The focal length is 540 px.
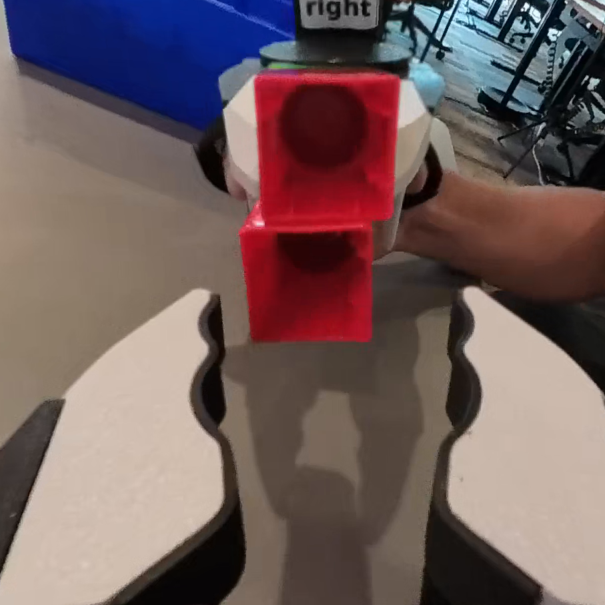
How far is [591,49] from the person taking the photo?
2946 millimetres

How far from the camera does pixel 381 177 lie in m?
0.131

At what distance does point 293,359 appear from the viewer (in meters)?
0.307

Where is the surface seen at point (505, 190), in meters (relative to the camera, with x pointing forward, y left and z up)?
(0.412, -0.161, 0.087)

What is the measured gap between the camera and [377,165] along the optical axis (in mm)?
130

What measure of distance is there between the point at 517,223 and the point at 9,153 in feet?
1.180

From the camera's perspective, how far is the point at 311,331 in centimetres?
14.2

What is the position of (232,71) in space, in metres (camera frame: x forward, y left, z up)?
(0.249, 0.029, 0.102)

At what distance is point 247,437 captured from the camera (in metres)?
0.260

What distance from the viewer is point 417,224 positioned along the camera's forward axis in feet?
1.241

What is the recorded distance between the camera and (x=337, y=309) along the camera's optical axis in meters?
0.140

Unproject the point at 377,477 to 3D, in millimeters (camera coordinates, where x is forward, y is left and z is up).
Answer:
(263, -40, -88)

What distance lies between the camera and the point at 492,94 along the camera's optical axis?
3.651 meters
